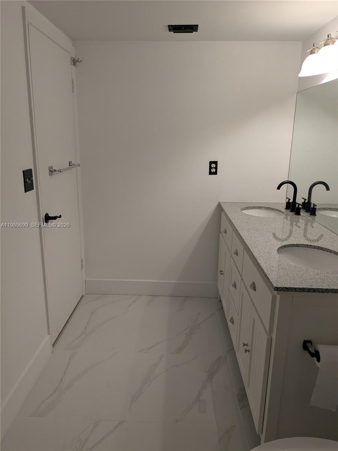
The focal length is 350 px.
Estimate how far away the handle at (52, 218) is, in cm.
234.4
